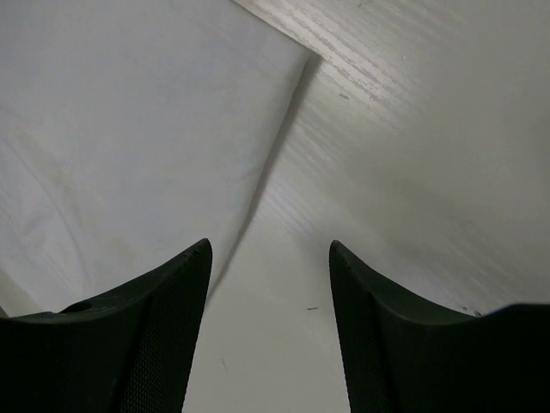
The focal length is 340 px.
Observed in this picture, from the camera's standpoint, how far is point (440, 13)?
0.471 ft

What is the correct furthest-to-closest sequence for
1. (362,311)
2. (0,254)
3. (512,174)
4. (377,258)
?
(0,254), (377,258), (512,174), (362,311)

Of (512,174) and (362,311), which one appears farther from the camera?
(512,174)

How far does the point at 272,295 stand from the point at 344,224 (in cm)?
7.0

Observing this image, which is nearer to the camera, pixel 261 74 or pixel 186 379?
pixel 186 379

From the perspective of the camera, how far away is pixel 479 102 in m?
0.145

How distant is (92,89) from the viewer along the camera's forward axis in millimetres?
249

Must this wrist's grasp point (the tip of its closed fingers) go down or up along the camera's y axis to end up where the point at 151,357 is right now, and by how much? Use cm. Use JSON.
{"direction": "down", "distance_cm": 1.9}

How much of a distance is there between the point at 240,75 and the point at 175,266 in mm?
126

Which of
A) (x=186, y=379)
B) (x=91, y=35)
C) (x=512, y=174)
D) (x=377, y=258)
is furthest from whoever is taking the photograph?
(x=91, y=35)

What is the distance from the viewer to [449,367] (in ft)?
0.157

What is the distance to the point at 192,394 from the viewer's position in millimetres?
281

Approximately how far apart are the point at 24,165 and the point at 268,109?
0.267 meters

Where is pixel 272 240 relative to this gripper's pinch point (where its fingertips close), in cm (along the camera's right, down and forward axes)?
(0.0, 0.3, 5.9)

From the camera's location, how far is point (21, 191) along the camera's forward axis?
32.7 cm

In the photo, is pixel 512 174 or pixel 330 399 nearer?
pixel 512 174

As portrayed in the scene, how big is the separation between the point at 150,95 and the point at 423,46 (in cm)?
16.9

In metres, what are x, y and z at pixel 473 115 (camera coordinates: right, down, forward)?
(0.084, -0.039, 0.147)

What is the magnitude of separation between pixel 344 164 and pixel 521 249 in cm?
9.0

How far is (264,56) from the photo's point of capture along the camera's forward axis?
183mm

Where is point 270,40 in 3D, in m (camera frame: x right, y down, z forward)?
(-0.007, -0.087, 0.180)

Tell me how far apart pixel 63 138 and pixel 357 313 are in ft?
0.948

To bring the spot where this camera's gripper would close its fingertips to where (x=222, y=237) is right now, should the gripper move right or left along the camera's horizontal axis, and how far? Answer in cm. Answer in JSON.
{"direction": "left", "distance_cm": 3.5}

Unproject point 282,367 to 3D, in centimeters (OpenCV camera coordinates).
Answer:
(0.0, 11.2, 22.9)

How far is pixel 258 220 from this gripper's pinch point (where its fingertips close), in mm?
62

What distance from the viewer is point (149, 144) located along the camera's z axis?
236mm

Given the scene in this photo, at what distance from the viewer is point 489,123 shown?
14.5cm
